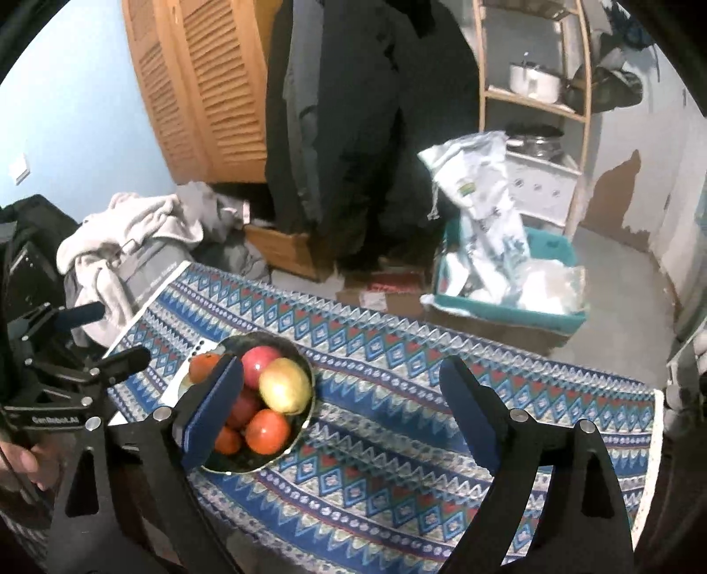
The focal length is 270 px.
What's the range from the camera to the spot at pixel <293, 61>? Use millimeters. 440
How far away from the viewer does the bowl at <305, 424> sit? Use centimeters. 30.6
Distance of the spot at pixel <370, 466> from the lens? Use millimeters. 293
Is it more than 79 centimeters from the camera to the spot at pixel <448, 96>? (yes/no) No
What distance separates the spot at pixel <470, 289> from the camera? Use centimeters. 55.0
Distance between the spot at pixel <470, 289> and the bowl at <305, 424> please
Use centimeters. 44.0
